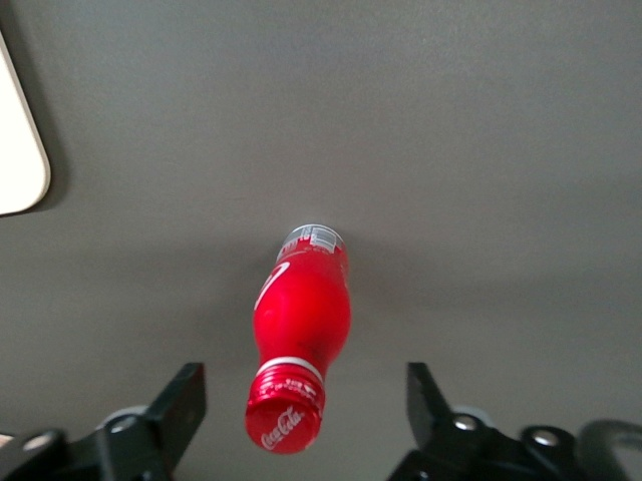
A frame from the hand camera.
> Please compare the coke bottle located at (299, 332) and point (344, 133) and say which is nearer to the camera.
coke bottle located at (299, 332)
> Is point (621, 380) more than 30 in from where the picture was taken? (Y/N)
N
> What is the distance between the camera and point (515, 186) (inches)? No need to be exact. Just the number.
11
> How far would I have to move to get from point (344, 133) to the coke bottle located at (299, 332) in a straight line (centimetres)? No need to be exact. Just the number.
16
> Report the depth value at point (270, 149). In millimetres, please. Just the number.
275
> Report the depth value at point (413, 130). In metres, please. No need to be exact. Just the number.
0.27
